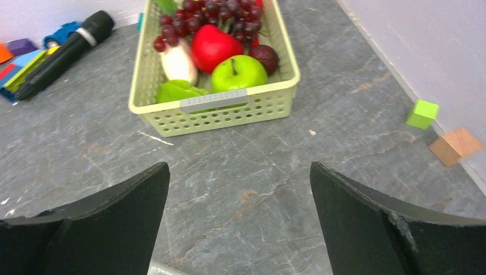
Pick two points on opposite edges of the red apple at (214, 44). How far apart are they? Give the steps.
True size ≈ 6.5 cm
Endpoints: (192, 58), (230, 35)
Apparent size = √((230 − 192)² + (58 − 35)²) = 44 px
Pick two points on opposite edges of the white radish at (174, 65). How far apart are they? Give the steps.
True size ≈ 4.7 cm
Endpoints: (162, 69), (192, 60)
Apparent size = √((192 − 162)² + (69 − 60)²) = 31 px
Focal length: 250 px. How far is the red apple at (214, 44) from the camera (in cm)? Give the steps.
Distance = focal length × true size ÷ apparent size = 250 × 6.5 ÷ 44 = 36.9 cm
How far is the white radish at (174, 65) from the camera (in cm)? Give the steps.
Distance = focal length × true size ÷ apparent size = 250 × 4.7 ÷ 31 = 37.9 cm
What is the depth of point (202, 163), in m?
0.343
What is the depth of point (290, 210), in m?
0.295
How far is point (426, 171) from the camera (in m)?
0.296
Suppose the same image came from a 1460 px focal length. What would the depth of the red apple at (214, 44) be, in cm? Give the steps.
Distance = focal length × true size ÷ apparent size = 1460 × 6.5 ÷ 44 = 215.7 cm
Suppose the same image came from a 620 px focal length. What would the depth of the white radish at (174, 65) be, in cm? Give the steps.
Distance = focal length × true size ÷ apparent size = 620 × 4.7 ÷ 31 = 94.0 cm
